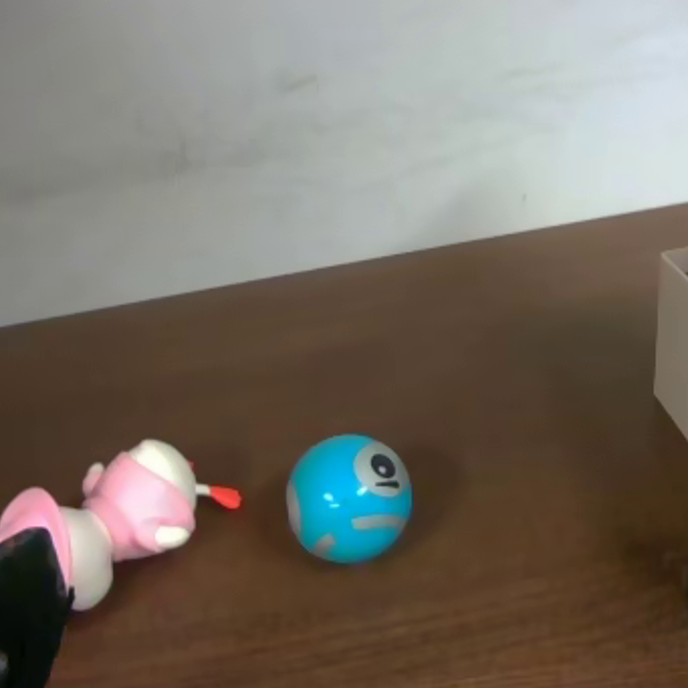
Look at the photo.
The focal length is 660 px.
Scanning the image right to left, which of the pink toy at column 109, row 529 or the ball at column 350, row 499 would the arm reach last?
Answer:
the pink toy
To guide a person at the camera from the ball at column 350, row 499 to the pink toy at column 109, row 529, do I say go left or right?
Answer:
left
